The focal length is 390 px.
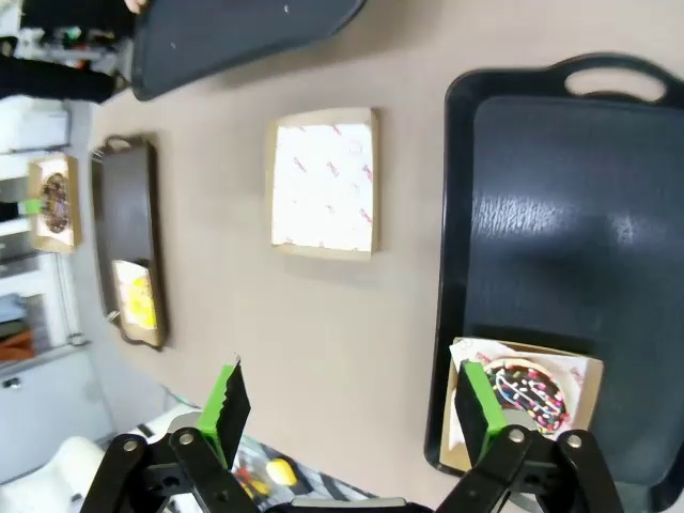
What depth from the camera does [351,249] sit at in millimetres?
390

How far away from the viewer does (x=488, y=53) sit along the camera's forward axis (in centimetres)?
28.4

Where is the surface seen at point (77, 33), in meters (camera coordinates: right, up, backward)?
(-1.782, 1.532, -1.778)

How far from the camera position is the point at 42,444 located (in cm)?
270.1

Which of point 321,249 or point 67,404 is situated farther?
point 67,404

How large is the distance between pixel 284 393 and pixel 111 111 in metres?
0.65

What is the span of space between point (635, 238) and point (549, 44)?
0.17 metres

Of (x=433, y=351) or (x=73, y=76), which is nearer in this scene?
(x=433, y=351)

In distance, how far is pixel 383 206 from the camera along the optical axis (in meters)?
0.37

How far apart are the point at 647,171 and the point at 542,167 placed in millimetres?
90

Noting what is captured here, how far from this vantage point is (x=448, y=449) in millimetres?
341

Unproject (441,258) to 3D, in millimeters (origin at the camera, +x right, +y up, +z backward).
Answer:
(80, 6, -321)

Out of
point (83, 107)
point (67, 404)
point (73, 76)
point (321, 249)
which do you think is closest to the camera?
point (321, 249)

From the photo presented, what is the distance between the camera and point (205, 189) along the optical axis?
0.51 m

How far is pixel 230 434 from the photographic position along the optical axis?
112 mm

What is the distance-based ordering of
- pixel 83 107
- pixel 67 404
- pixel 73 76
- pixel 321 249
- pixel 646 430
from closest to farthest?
1. pixel 646 430
2. pixel 321 249
3. pixel 73 76
4. pixel 83 107
5. pixel 67 404

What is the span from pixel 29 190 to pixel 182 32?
1.205 ft

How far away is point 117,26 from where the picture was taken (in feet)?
5.08

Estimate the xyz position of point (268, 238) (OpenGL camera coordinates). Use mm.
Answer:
(-94, 32, -460)

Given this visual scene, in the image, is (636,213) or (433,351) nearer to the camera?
(636,213)

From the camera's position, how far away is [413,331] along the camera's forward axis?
1.242 feet

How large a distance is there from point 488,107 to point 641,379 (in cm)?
27.2

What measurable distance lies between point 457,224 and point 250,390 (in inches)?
15.39
